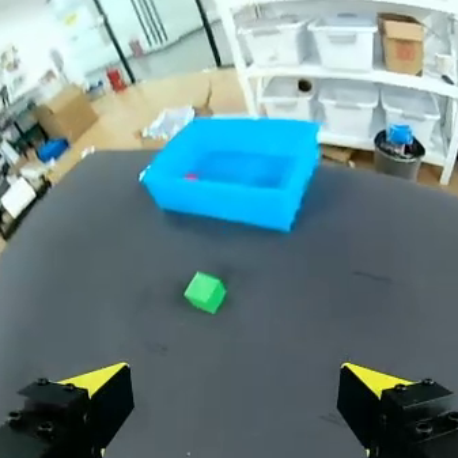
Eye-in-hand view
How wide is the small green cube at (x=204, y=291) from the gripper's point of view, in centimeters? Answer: ~4.0 centimeters
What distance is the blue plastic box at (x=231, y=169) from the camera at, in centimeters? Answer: ~45.6 centimeters
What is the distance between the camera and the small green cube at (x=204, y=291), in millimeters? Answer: ~306 millimeters
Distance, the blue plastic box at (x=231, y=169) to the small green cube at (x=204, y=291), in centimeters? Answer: ~24.2 centimeters
